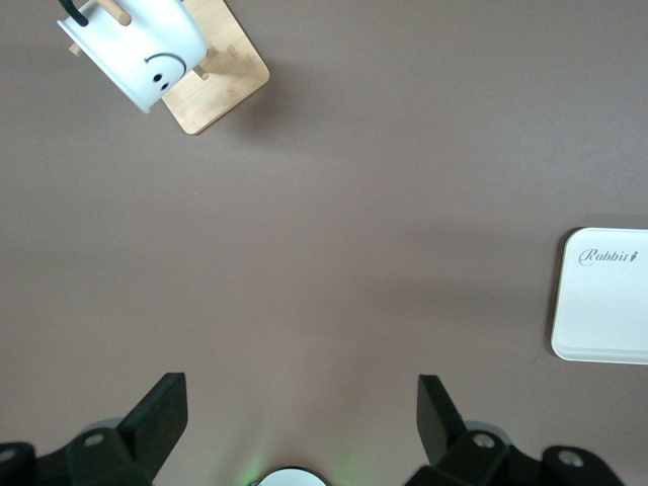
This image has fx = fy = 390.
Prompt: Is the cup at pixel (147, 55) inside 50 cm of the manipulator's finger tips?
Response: Yes.

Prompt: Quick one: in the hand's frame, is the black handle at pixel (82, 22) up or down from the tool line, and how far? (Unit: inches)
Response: 8.7 in up.

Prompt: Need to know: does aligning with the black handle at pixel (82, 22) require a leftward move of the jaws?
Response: Yes.

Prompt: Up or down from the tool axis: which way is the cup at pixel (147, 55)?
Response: Up.

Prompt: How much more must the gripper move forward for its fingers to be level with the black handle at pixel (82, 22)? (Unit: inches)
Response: Around 6.0 in.

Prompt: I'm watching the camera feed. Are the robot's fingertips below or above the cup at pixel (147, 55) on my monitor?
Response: Below.

